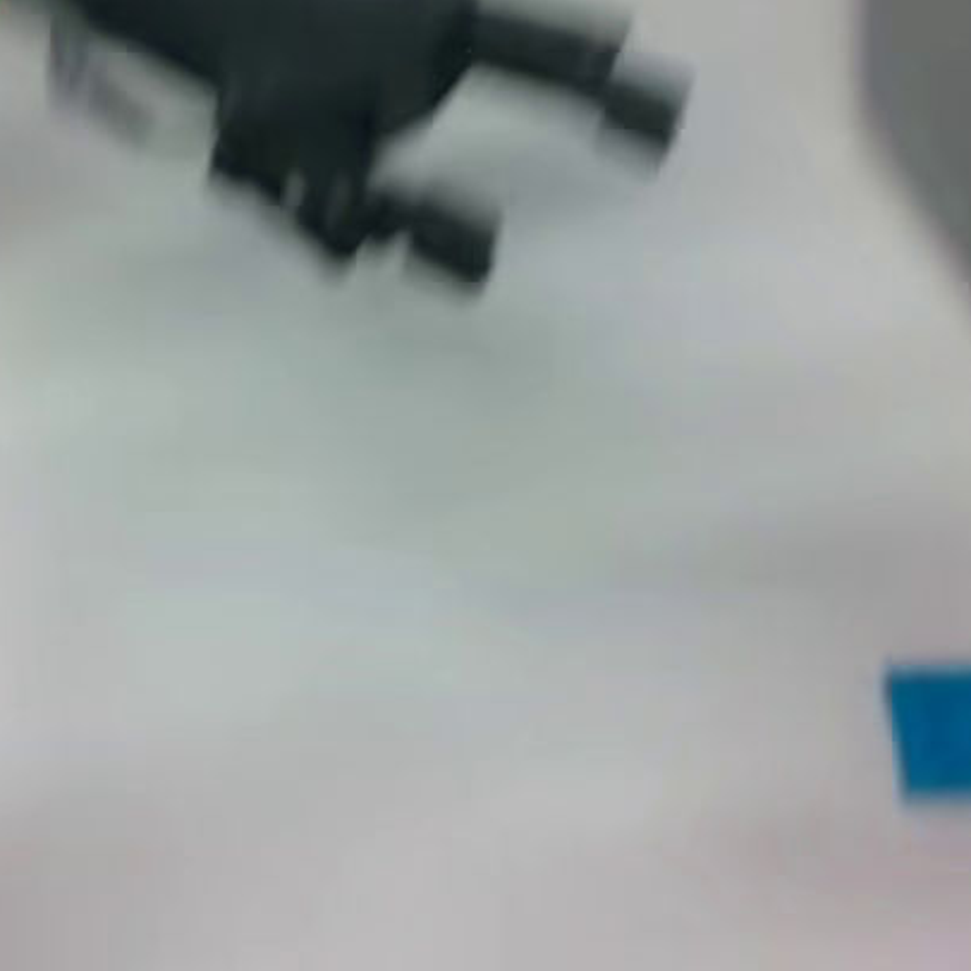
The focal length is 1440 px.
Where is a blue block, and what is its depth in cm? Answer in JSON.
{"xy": [960, 733], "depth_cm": 34.4}
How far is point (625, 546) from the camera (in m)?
0.399
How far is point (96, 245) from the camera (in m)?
0.539
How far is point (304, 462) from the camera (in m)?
0.445
